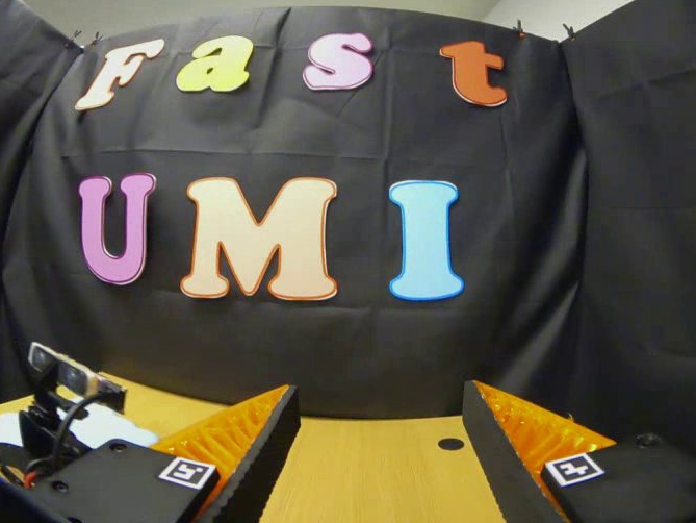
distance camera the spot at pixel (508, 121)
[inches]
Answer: Around 29.4in.
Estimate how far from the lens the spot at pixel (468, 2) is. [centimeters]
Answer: Around 149.6cm.
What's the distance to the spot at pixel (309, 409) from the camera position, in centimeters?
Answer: Around 76.7cm.
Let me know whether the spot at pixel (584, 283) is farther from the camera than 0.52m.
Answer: Yep.
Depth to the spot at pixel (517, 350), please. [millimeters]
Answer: Around 769mm.
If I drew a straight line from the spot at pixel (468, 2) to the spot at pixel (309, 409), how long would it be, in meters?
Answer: Around 2.738m.
